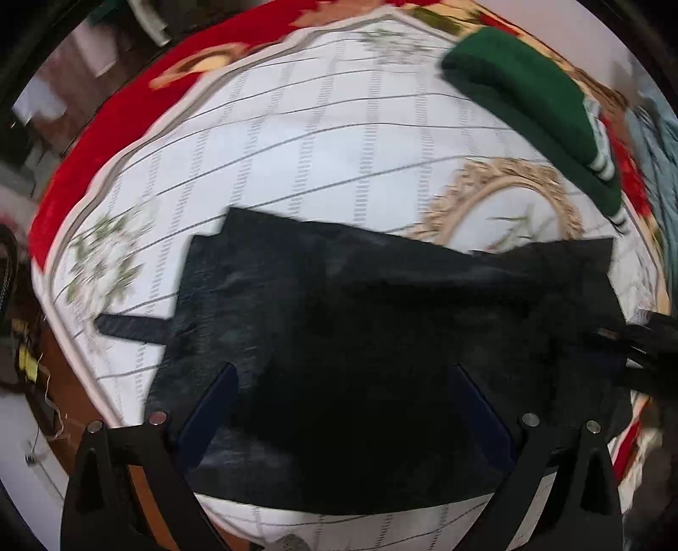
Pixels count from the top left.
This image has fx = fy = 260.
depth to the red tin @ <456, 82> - not visible
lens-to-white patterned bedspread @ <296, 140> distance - 7.7 in
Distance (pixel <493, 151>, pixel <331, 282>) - 8.1 in
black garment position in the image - <360, 339>
